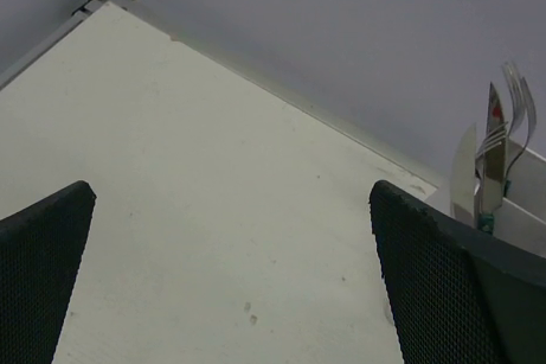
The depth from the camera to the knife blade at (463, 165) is 33.1 centimetres.
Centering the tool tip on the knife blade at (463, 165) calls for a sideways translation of 16.2 centimetres to the right.
